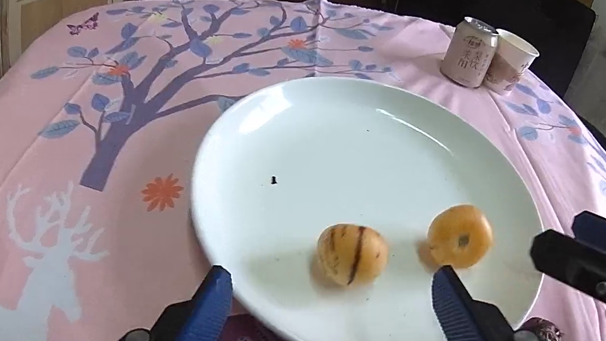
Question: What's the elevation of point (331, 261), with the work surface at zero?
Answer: 30 millimeters

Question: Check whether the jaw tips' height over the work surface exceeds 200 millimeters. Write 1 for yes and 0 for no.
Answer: 0

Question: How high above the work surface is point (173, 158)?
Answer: 0 millimeters

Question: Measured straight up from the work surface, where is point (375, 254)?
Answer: 38 millimeters

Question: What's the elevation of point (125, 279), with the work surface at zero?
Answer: 0 millimeters

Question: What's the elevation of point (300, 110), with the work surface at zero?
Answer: 19 millimeters

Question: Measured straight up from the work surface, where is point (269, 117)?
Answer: 22 millimeters

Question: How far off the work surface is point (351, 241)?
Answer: 40 millimeters

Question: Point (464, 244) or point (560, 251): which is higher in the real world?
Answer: point (560, 251)

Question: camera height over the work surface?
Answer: 188 millimeters

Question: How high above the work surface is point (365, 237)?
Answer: 42 millimeters

